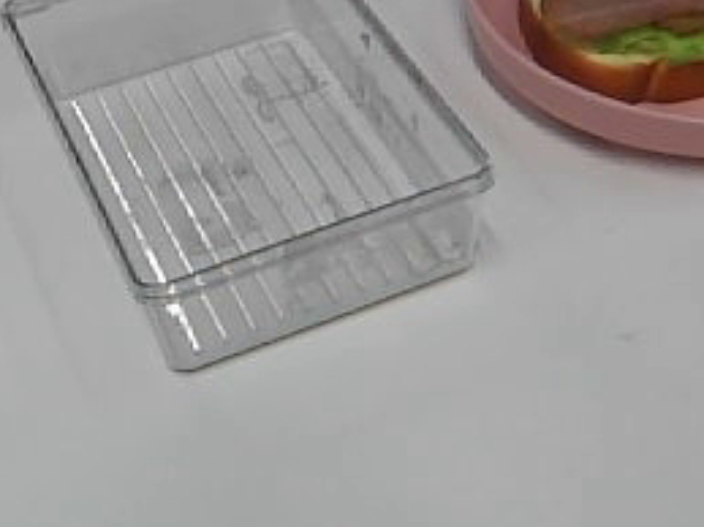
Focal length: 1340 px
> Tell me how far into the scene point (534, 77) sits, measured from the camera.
55.0 centimeters or so.
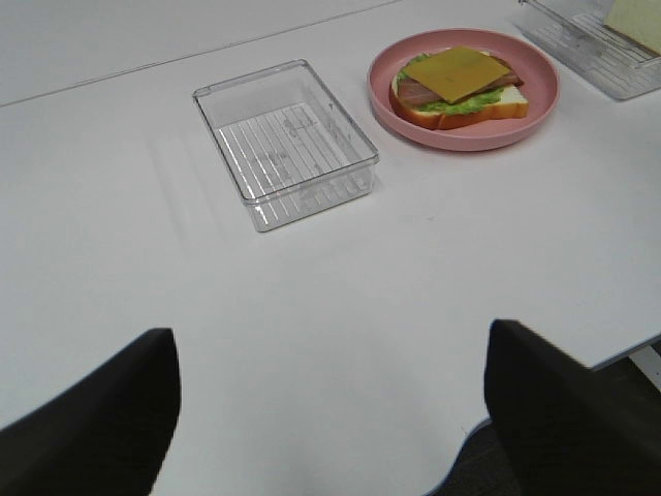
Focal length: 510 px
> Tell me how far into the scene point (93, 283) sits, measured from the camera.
44.6 centimeters or so.
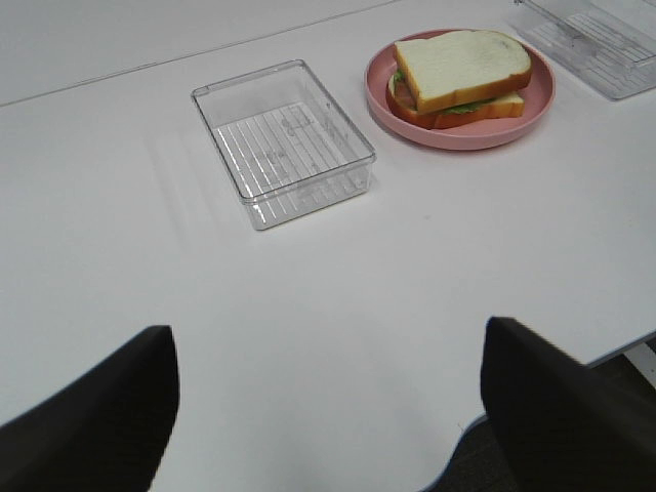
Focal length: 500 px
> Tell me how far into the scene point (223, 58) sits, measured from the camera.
67.8 centimeters or so.
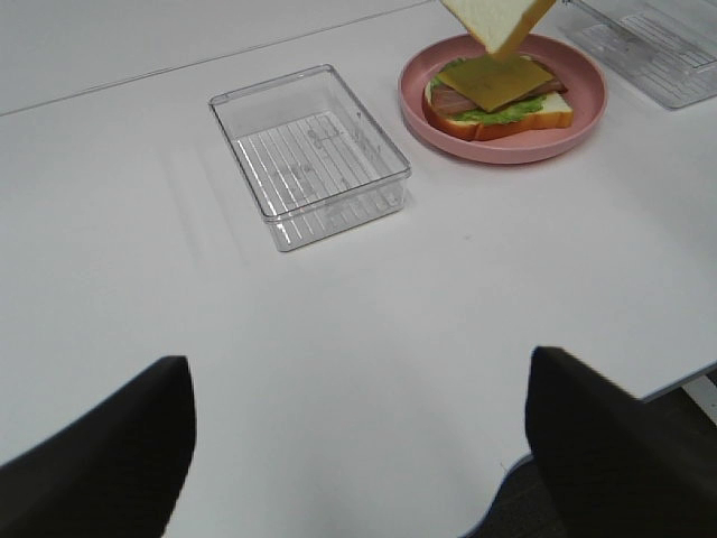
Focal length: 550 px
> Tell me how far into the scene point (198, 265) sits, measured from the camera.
47.0 centimeters or so.
